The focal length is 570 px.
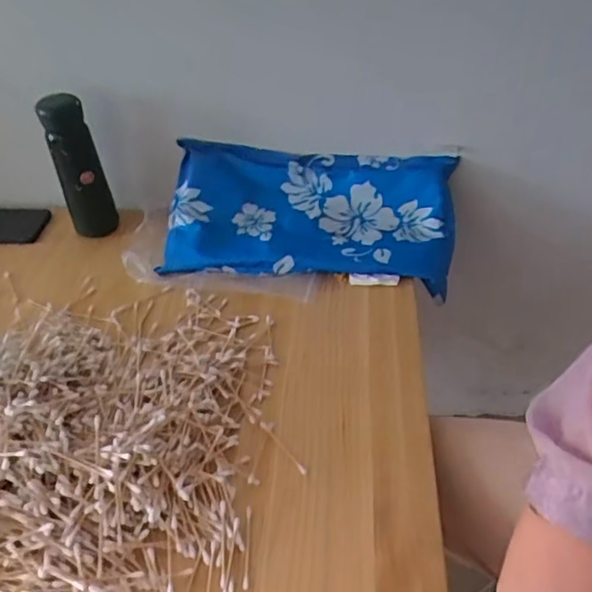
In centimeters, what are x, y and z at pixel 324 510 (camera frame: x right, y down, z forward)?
(2.4, 18.3, 49.1)

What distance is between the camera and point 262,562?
0.460 metres

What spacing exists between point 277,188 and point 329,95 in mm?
127

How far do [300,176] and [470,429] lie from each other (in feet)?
1.086

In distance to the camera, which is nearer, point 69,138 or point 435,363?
point 69,138

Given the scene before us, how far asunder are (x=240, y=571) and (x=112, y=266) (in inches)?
15.92

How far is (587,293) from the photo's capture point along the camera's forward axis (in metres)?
0.798

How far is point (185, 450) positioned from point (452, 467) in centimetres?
23.9

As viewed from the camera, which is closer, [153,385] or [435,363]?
[153,385]

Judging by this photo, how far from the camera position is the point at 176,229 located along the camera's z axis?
696 millimetres

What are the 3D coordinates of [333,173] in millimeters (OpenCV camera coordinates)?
(42, -139, 651)

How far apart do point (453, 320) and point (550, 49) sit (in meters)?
0.358

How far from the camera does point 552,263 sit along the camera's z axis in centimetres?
73.3

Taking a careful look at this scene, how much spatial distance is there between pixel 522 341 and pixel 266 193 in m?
0.456

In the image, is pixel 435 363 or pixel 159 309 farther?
pixel 435 363

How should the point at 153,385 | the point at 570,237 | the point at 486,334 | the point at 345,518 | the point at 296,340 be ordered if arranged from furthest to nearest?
the point at 486,334, the point at 570,237, the point at 296,340, the point at 153,385, the point at 345,518

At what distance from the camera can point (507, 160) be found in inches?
24.72

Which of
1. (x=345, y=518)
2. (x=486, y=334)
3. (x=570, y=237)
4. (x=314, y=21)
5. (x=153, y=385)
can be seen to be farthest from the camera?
(x=486, y=334)

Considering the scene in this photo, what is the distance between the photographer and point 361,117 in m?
0.650

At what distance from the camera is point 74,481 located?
48.1 cm

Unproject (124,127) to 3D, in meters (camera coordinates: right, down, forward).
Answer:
(-0.208, -0.204, 0.695)

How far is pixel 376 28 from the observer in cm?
43.1

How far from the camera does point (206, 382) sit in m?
0.555
